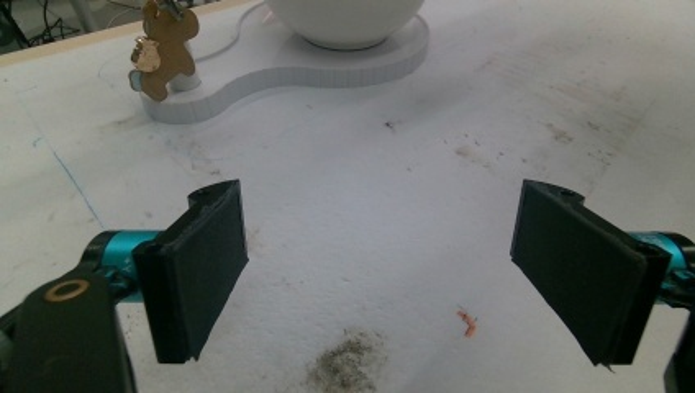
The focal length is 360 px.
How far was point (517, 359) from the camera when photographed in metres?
0.140

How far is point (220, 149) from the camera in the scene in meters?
0.219

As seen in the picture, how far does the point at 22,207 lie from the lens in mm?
183

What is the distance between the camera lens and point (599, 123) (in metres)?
0.256

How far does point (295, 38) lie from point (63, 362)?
29.4 centimetres

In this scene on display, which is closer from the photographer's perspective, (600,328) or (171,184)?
(600,328)

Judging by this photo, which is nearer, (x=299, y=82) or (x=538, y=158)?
(x=538, y=158)

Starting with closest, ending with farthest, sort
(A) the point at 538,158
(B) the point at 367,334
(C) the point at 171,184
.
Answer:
(B) the point at 367,334 → (C) the point at 171,184 → (A) the point at 538,158

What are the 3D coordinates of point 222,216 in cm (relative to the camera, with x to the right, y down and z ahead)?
(-3.2, 0.5, 8.9)

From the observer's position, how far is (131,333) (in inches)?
5.32

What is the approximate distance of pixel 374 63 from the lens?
0.275 m

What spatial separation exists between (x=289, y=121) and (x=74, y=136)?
135 mm

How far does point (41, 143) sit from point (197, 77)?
102mm

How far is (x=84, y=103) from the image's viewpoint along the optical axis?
0.247m

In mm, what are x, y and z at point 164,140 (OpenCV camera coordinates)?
(-115, -36, 223)

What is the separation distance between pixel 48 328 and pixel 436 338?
12.8 cm

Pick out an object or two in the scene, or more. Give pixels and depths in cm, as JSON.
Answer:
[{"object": "small orange scrap", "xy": [466, 321], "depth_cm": 15.0}, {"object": "small brown bear charm", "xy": [163, 49], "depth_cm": 20.6}]

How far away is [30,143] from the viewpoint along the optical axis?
0.217 metres
